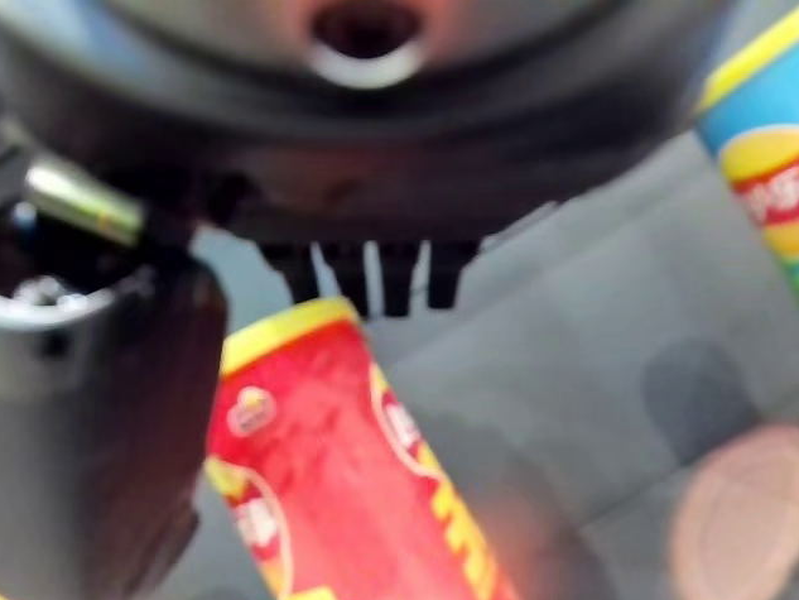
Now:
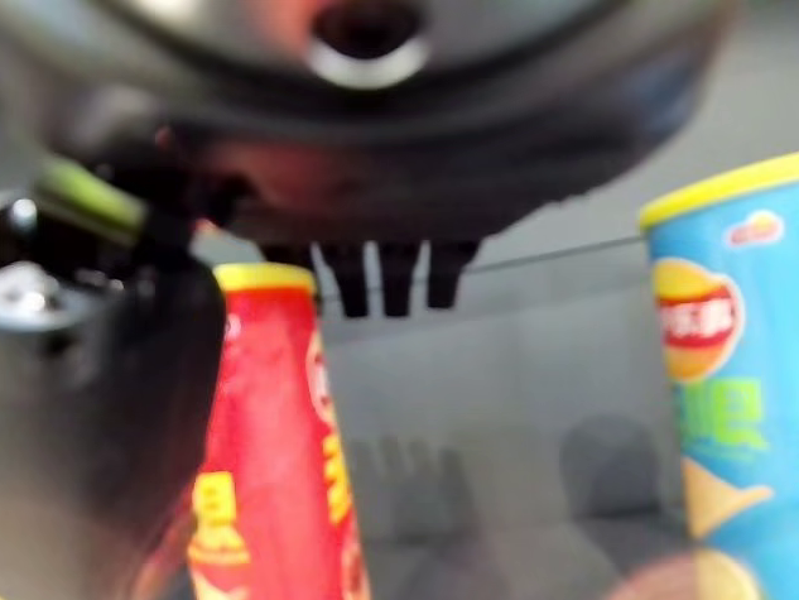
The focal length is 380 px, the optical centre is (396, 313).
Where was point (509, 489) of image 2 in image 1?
[609, 454]
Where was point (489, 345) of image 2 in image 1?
[532, 313]
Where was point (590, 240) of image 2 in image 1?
hidden
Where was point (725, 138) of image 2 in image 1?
hidden
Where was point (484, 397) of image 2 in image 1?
[547, 368]
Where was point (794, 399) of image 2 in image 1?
out of view
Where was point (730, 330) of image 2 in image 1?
out of view
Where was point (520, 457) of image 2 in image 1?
[608, 417]
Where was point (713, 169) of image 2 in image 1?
hidden
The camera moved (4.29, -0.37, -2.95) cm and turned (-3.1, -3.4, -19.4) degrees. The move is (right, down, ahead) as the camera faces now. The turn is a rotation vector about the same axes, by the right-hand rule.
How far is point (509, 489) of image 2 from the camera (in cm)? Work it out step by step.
Match in image 1: (609, 454)
Lens distortion: small
Corrected for the turn = (609, 454) rotated by (3.1, 3.4, 19.4) degrees = (577, 502)
Parallax in x = 577 - 509 = 68 px
Pixels from centre = 577 - 396 = 181 px
Depth = (focal length * move right - pixels from centre * move ahead) / parallax = (380 * 4.29 - 181 * (-2.95)) / 68 = (1630.2 - (-533.95)) / 68 = 2164.15 / 68 = 31.8 cm
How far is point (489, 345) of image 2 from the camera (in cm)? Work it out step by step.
Match in image 1: (532, 313)
Lens distortion: small
Corrected for the turn = (532, 313) rotated by (3.1, 3.4, 19.4) degrees = (553, 343)
Parallax in x = 553 - 489 = 64 px
Pixels from centre = 553 - 396 = 157 px
Depth = (focal length * move right - pixels from centre * move ahead) / parallax = (380 * 4.29 - 157 * (-2.95)) / 64 = (1630.2 - (-463.15)) / 64 = 2093.35 / 64 = 32.7 cm
